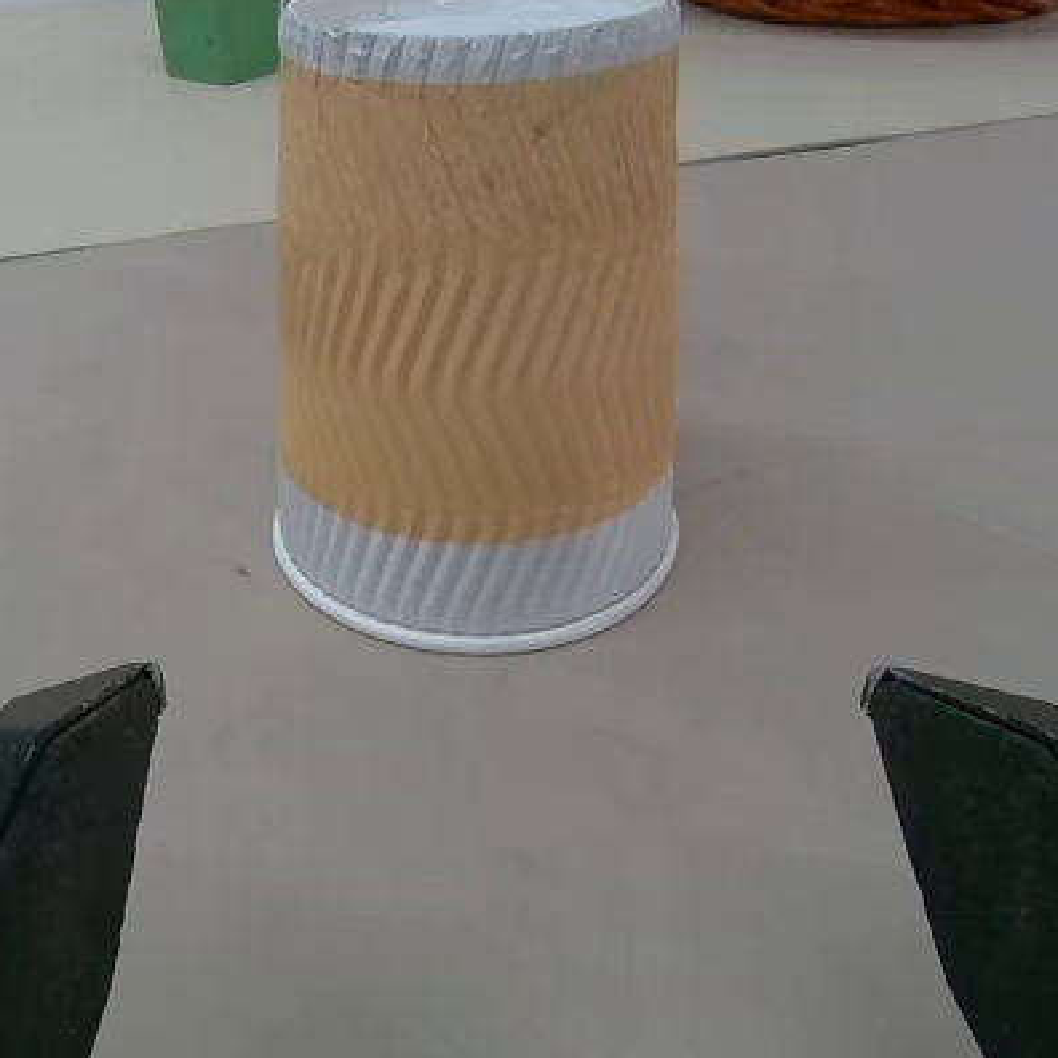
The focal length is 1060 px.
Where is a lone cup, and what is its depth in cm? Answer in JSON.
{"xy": [476, 327], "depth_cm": 14.4}
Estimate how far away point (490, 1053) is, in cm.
11.4
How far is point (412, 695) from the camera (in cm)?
16.0
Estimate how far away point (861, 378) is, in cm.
23.0
